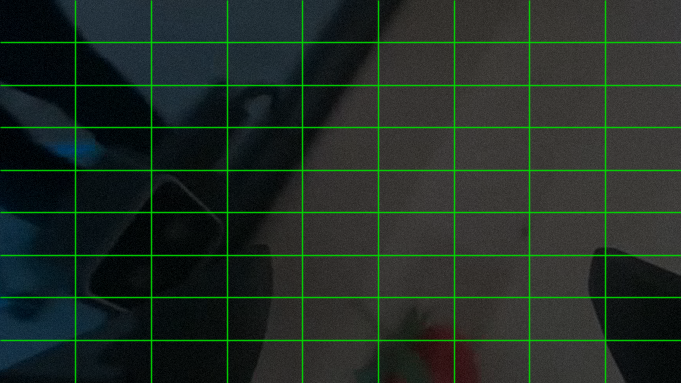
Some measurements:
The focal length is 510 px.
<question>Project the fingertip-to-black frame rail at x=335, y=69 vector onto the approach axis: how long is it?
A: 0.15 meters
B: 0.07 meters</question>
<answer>A</answer>
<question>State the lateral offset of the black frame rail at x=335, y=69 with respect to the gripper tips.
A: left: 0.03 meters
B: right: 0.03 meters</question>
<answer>A</answer>
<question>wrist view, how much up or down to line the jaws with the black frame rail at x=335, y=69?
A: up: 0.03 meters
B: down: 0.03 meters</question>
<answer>A</answer>
